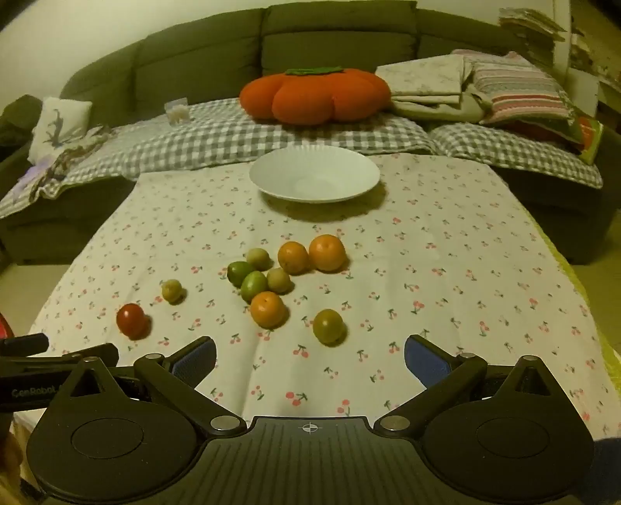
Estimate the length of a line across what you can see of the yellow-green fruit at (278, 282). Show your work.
Physical size ≈ 2.7 cm
Edge pixels: (276, 268), (281, 293)
Size in pixels = √((281 − 276)² + (293 − 268)²) = 25 px
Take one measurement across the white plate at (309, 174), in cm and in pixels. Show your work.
Physical size ≈ 20.9 cm
Edge pixels: (249, 174), (379, 174)
Size in pixels = 379 − 249 = 130 px
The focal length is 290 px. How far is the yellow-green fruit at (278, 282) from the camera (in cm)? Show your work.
Distance from the camera = focal length × physical size ÷ size in pixels = 290 × 2.7 ÷ 25 = 31.3 cm
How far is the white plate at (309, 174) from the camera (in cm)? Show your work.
Distance from the camera = focal length × physical size ÷ size in pixels = 290 × 20.9 ÷ 130 = 46.6 cm
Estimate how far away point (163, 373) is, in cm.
7.6
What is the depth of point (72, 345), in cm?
26.4
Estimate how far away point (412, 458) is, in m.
0.04
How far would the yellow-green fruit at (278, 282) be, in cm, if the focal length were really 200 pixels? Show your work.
Distance from the camera = focal length × physical size ÷ size in pixels = 200 × 2.7 ÷ 25 = 21.6 cm
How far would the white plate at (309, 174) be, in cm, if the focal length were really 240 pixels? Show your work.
Distance from the camera = focal length × physical size ÷ size in pixels = 240 × 20.9 ÷ 130 = 38.6 cm
